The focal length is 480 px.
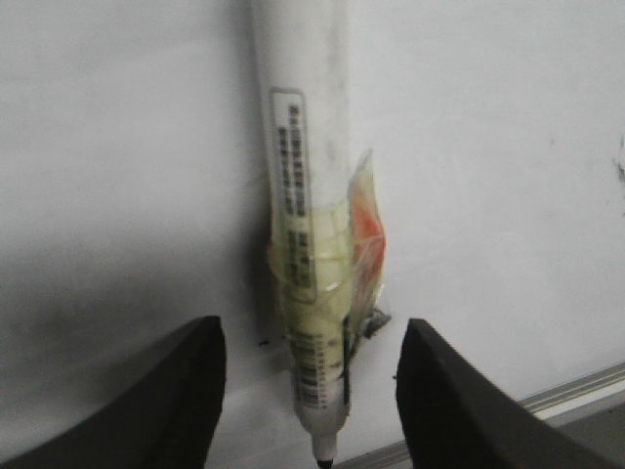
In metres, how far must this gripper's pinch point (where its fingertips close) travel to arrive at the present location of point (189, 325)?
0.03

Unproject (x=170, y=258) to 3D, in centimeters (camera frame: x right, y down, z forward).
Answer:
(-3.4, 1.0, 11.6)

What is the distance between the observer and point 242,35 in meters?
0.10

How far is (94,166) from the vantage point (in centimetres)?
10.1

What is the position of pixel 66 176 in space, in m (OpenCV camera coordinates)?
(-0.051, -0.008, 0.101)

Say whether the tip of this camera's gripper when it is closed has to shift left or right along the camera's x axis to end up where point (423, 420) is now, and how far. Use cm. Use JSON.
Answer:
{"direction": "right", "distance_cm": 2.2}

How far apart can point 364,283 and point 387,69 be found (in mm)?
49

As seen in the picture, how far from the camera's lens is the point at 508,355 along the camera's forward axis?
16.6cm

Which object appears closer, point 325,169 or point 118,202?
point 325,169

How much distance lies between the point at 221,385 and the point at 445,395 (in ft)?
0.16

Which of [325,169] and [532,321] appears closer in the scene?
[325,169]

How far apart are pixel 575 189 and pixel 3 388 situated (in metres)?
0.16

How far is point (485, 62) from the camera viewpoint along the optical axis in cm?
11.0

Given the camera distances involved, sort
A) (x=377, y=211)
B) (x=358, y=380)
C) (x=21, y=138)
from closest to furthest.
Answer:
(x=21, y=138)
(x=377, y=211)
(x=358, y=380)

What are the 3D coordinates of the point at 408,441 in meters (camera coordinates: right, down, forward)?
(0.021, 0.049, 0.106)

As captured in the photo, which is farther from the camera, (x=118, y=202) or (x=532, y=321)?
(x=532, y=321)

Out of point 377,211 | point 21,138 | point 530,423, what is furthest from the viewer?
point 377,211

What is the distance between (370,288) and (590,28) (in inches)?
3.11

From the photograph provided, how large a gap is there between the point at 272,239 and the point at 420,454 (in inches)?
2.07

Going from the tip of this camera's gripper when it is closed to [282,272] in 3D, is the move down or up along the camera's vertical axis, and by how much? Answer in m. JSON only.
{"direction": "up", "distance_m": 0.021}

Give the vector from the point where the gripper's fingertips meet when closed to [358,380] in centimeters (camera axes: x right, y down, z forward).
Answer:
(1.5, 2.0, 3.9)

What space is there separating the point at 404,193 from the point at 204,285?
5.6 centimetres

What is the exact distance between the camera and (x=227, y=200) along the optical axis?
0.368ft

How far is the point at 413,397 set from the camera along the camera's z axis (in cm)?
10.2

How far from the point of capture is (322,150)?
0.270 ft

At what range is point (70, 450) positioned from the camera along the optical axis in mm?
64

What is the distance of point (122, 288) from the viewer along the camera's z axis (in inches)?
4.61
